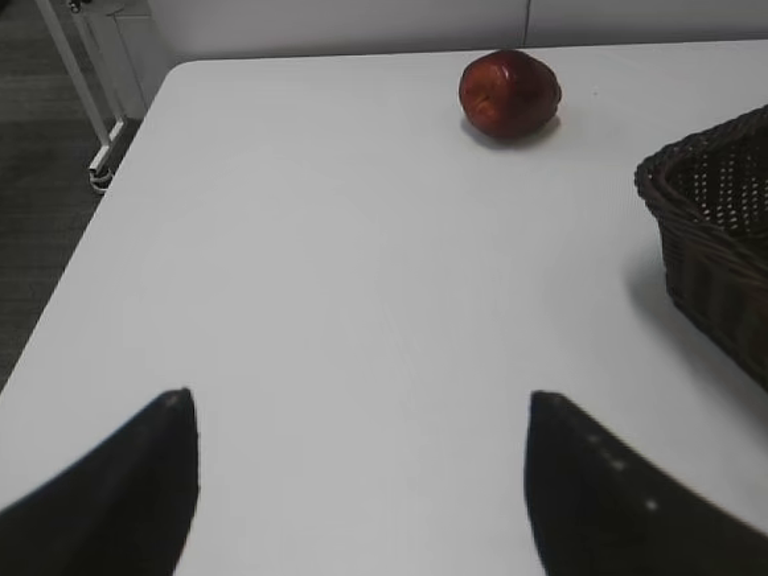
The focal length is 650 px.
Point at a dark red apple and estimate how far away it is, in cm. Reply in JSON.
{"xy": [509, 95], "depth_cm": 53.2}
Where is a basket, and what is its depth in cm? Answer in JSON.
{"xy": [715, 230], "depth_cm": 35.4}
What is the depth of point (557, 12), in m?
0.666
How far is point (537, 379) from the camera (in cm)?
40.7
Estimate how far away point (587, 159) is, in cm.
54.8
